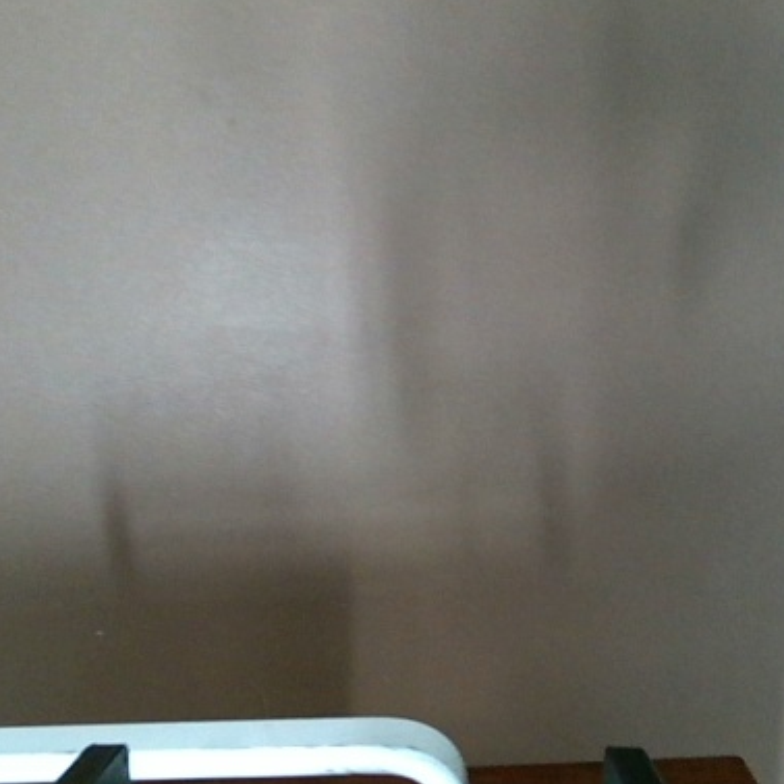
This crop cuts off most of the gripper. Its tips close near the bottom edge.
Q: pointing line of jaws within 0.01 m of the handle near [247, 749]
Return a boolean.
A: False
